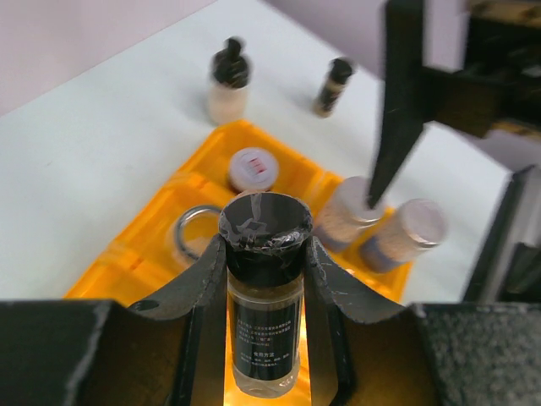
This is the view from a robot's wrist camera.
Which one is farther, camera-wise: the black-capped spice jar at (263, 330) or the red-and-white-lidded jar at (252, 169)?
red-and-white-lidded jar
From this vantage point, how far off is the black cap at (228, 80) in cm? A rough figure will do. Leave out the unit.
47
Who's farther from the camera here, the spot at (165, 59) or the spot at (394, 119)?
spot at (165, 59)
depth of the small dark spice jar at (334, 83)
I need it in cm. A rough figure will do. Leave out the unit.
55
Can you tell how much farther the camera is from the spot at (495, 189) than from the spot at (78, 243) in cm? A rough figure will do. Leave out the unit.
21
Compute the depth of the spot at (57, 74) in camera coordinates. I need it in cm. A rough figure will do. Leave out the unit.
51
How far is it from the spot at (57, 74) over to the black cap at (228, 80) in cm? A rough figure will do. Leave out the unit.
27
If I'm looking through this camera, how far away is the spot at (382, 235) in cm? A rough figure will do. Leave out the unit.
40
